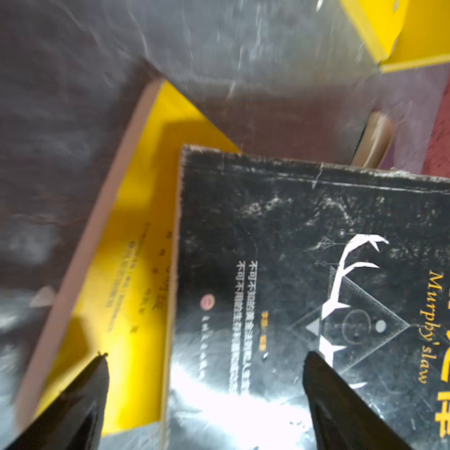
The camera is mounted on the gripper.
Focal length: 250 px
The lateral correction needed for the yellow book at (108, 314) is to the left.
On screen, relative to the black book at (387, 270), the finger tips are lower.
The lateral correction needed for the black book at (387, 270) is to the right.
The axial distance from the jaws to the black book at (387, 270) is 4.4 centimetres.
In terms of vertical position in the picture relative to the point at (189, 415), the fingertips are further up.
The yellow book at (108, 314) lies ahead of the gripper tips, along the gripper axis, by 1.6 centimetres.
